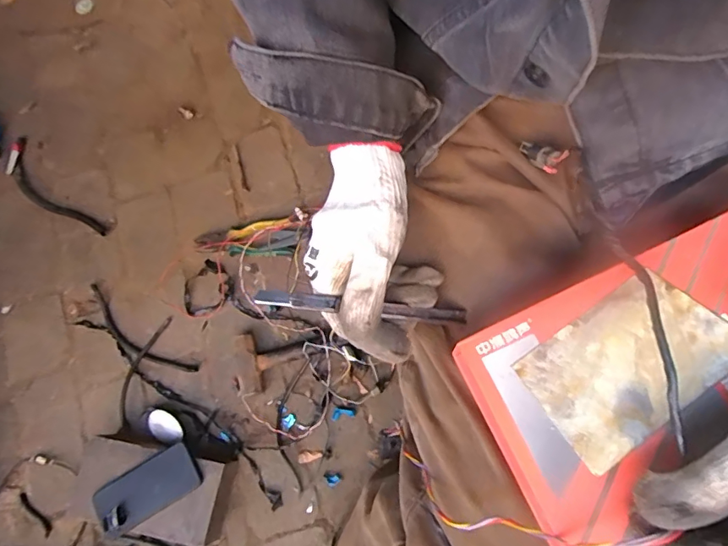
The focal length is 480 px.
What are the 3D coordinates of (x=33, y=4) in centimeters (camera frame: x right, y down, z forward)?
(-73.0, -59.6, 113.2)

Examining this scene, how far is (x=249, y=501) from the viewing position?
76.0 cm

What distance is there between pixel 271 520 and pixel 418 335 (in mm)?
551

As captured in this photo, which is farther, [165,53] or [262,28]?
[165,53]

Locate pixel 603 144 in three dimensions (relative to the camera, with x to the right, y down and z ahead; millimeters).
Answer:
(165, -88, 321)

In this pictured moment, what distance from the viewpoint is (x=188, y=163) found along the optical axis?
97.2 cm

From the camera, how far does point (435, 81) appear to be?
34.8 centimetres

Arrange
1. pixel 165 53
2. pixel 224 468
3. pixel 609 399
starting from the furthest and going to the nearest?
pixel 165 53
pixel 224 468
pixel 609 399

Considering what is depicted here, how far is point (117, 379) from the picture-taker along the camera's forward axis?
83.3cm

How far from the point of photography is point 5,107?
3.412 feet

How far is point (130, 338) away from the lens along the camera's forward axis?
85.1 centimetres

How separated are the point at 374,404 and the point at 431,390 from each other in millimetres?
442

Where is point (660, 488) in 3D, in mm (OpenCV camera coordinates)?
(146, 106, 225)

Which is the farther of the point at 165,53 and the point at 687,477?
the point at 165,53

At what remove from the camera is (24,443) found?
80.1 cm

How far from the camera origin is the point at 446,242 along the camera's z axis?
13.88 inches

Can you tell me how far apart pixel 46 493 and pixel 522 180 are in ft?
2.830

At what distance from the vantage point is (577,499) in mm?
250

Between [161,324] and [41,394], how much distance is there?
8.68 inches

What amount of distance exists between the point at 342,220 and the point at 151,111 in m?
0.850

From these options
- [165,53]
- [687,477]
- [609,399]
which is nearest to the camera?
[687,477]

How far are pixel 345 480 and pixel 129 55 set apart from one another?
0.956 m

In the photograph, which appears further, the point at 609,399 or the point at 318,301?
the point at 318,301
